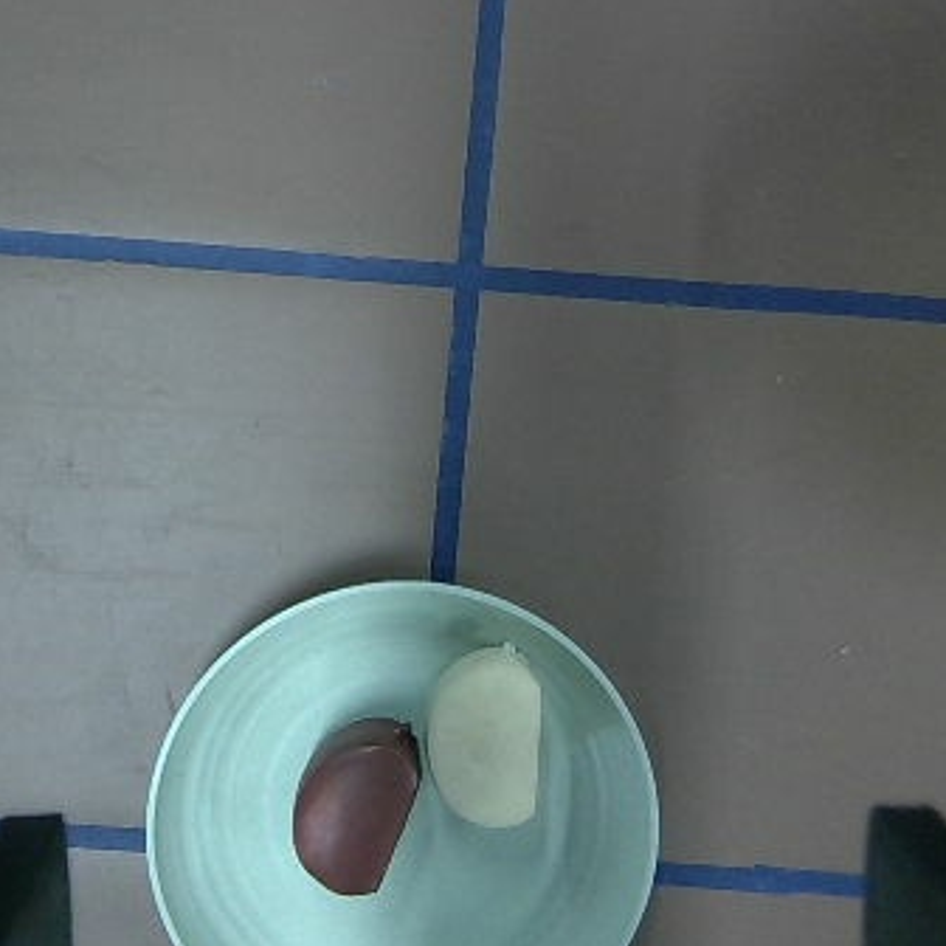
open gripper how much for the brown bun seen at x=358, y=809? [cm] 4.2 centimeters
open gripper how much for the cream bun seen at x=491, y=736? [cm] 4.5 centimeters
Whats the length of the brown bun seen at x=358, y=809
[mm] 66 millimeters
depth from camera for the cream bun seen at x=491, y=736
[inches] 19.9 inches
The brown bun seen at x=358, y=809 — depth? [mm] 491 millimeters
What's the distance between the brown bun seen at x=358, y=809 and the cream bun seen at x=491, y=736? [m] 0.058 meters
